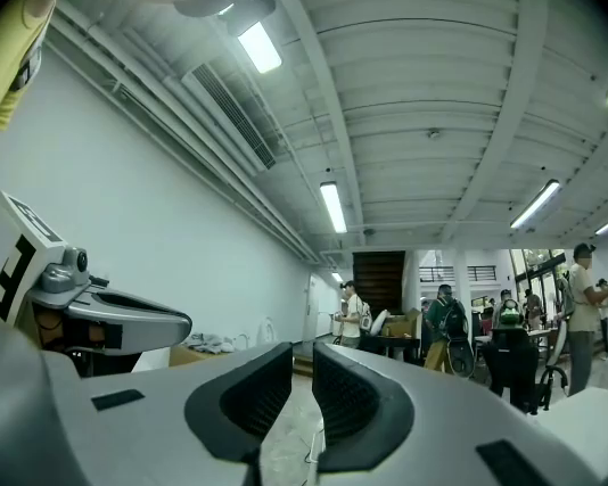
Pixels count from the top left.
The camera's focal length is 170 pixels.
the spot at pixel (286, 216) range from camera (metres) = 3.219
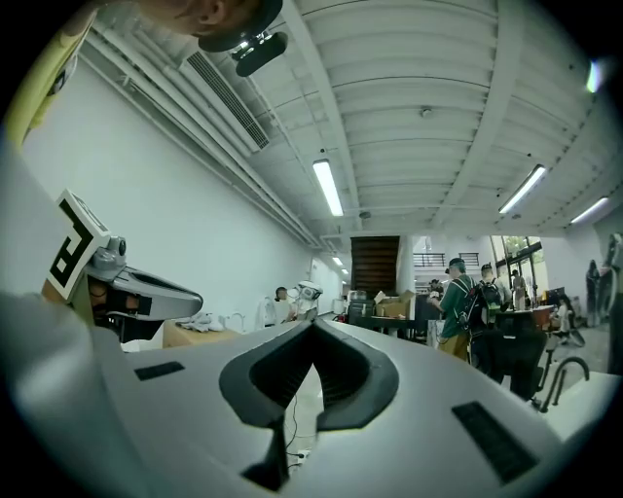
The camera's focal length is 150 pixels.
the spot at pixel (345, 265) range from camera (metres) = 5.098
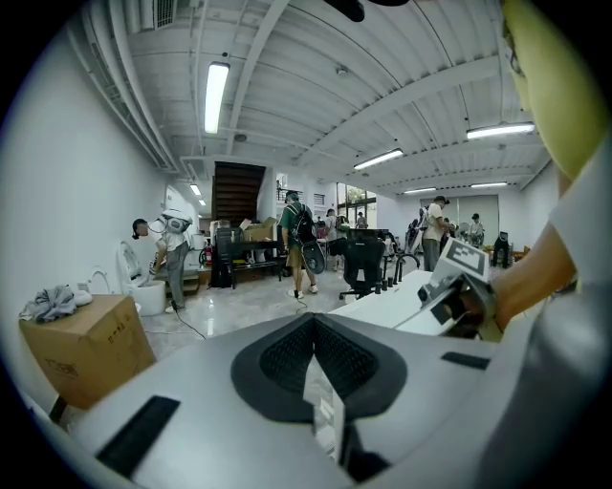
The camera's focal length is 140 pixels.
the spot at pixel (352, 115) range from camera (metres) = 1.745
